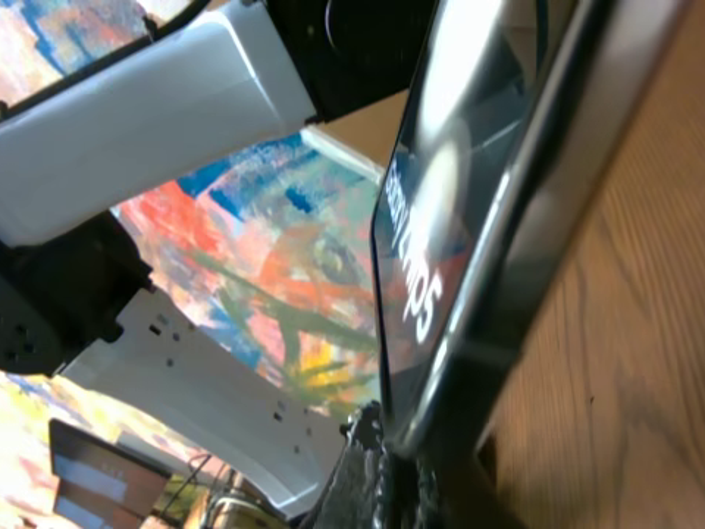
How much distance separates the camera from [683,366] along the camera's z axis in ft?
1.02

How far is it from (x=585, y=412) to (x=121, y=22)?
899 millimetres

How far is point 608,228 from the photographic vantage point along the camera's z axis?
457 mm

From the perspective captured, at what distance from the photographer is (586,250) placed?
474 millimetres

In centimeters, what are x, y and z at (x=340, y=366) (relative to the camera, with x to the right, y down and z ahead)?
(-3.0, 26.8, 126.5)

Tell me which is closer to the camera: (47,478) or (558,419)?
(558,419)

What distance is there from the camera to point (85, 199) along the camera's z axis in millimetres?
233

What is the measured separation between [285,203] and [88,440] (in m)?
1.18

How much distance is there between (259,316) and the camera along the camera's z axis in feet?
3.96

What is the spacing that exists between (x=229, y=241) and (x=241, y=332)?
31.1 centimetres

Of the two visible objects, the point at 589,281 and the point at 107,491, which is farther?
the point at 107,491

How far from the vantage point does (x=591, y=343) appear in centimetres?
40.7

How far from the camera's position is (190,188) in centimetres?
98.6

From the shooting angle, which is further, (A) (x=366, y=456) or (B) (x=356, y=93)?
(B) (x=356, y=93)

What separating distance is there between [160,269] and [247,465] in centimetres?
92.0

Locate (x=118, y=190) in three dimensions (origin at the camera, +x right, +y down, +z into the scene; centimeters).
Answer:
(-10.8, -3.5, 23.0)

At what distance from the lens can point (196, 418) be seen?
0.32 meters
